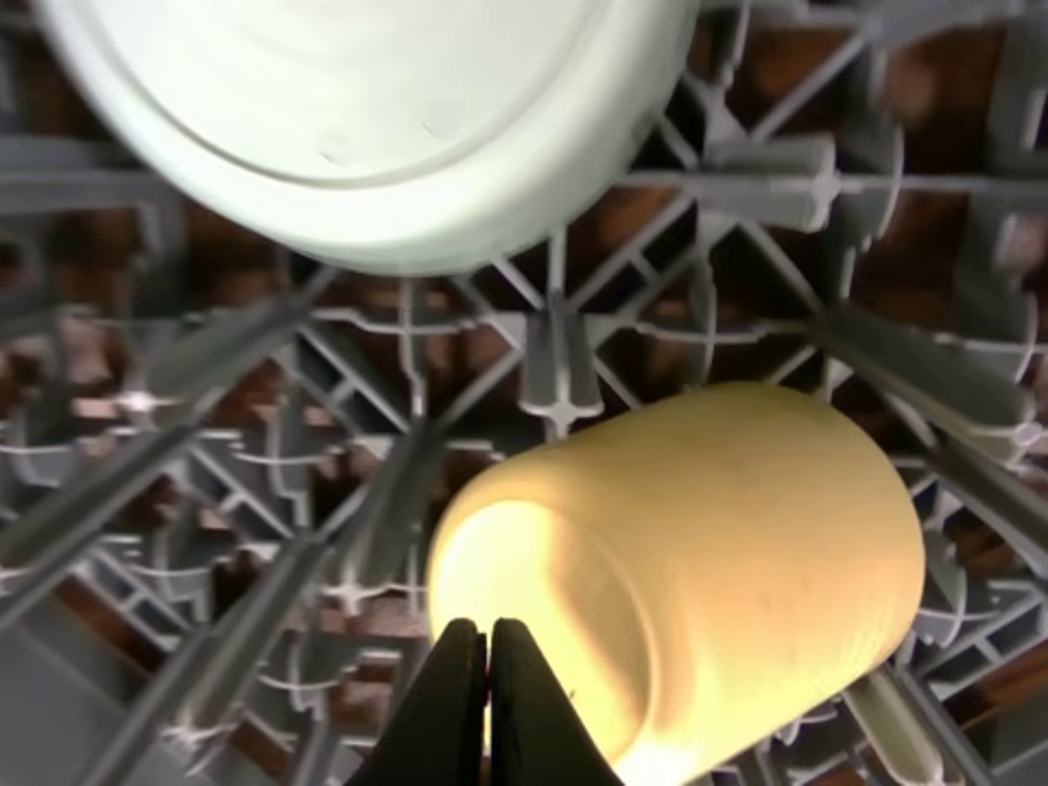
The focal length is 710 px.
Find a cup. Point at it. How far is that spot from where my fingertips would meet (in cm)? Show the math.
Where the fingertips would meet: pixel (483, 650), depth: about 9.5 cm
Cup: pixel (710, 570), depth: about 11.5 cm
Forward = object depth - fingertip depth = 11.5 - 9.5 = 2.0 cm
Right of the fingertips: about 3.7 cm
Down from the fingertips: about -0.5 cm
Distance = sqrt(forward^2 + right^2 + down^2) = sqrt(2.0^2 + 3.7^2 + (-0.5)^2) = 4.2 cm
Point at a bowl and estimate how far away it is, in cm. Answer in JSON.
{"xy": [374, 110], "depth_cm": 10.8}
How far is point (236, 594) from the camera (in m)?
0.235
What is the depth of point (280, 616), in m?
0.202
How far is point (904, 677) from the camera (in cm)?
20.8
